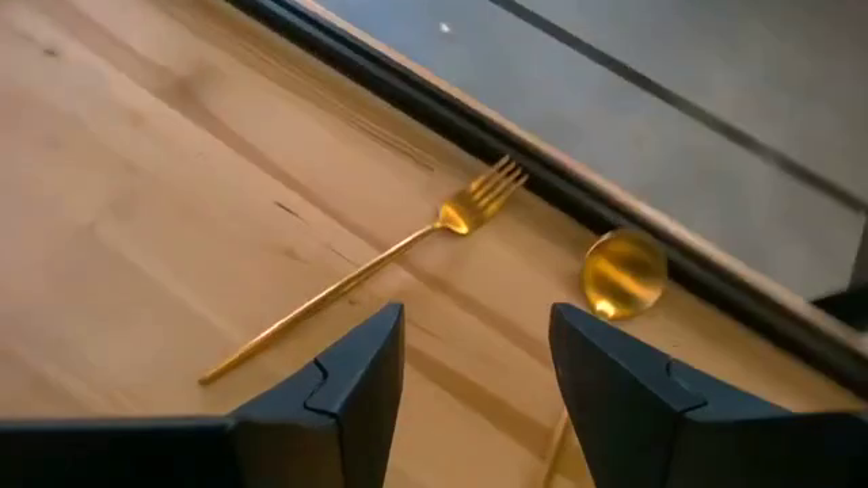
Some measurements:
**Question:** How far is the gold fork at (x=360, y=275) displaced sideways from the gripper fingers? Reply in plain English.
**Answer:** The lateral move that lines the hand up with the gold fork at (x=360, y=275) is 59 mm to the left.

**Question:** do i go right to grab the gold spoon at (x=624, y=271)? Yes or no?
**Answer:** Yes.

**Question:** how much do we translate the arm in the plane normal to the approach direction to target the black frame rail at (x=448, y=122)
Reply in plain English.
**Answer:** Depth aside, aligning with the black frame rail at (x=448, y=122) needs a move of 7 mm to the left and 29 mm up.

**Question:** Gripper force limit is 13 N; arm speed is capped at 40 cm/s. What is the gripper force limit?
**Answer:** 13 N

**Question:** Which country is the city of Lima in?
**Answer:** Peru

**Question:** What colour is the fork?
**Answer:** Gold

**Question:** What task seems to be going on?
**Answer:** Picking up or arranging cutlery

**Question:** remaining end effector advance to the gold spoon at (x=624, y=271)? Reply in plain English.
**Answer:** The gold spoon at (x=624, y=271) lies ahead of the gripper tips, along the gripper axis, by 147 mm.

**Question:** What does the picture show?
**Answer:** A dark two-fingered gripper is above a wooden surface with metallic cutlery lying on it.

